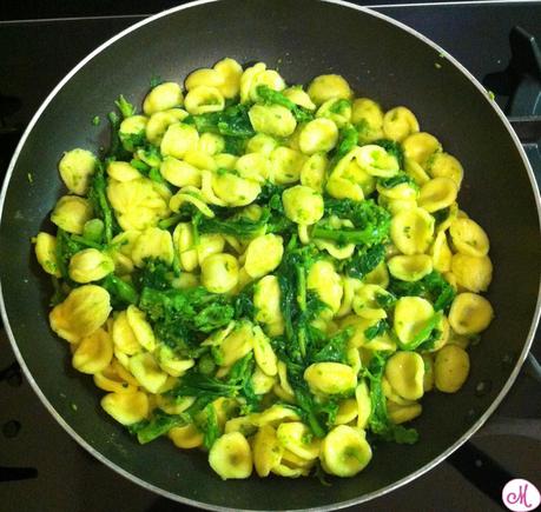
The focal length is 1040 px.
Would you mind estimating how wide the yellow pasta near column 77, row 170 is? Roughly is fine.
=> 2 cm
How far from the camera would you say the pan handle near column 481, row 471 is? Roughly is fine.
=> 55 cm
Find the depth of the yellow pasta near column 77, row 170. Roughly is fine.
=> 59 cm
